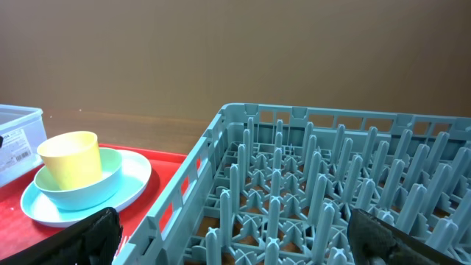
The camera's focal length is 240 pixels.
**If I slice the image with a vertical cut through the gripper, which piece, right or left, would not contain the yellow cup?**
right

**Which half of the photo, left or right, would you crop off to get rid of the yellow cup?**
left

